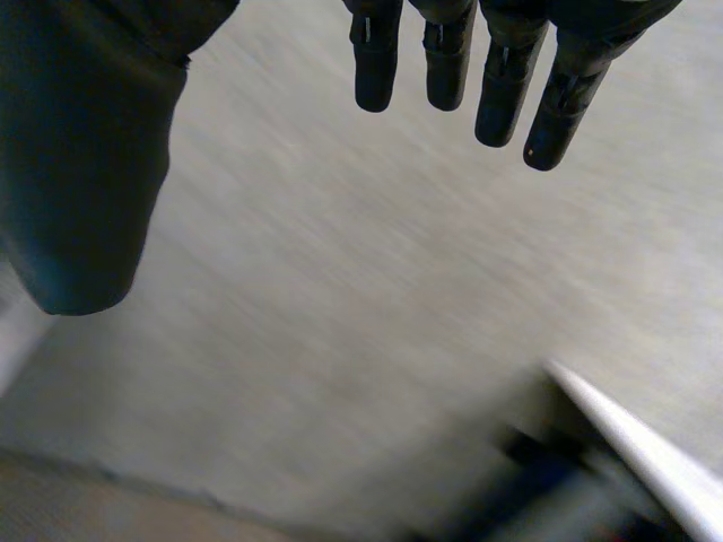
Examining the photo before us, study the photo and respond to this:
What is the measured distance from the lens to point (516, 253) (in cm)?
89.9

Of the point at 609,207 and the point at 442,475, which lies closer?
the point at 609,207

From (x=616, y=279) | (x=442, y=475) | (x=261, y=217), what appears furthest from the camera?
(x=442, y=475)

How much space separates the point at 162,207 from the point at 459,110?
1.676 feet

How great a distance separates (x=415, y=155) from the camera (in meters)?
0.76

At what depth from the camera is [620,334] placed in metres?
1.08

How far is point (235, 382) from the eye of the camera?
903 millimetres

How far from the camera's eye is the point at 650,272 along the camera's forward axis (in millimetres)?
1002

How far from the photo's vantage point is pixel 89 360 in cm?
81.5

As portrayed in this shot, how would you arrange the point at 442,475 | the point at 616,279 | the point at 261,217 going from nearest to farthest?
the point at 261,217
the point at 616,279
the point at 442,475

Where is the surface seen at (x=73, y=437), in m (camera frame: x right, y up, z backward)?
(-0.571, -0.343, -0.888)

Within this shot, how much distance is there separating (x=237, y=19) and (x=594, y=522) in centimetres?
110.8

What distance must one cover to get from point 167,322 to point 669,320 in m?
1.15

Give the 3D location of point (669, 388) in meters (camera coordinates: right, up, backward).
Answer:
(0.868, -0.339, -1.227)

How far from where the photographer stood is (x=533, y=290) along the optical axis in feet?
3.13

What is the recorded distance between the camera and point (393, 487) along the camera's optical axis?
3.837 ft

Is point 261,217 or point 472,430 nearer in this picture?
point 261,217

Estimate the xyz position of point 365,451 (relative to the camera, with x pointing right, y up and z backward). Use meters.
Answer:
(0.019, -0.447, -1.079)

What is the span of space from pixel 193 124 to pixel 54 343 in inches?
18.63

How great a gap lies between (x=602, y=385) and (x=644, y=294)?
0.28m

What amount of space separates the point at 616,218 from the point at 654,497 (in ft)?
1.79

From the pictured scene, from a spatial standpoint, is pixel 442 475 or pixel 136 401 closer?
pixel 136 401

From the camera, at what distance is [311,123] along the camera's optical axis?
0.70 meters
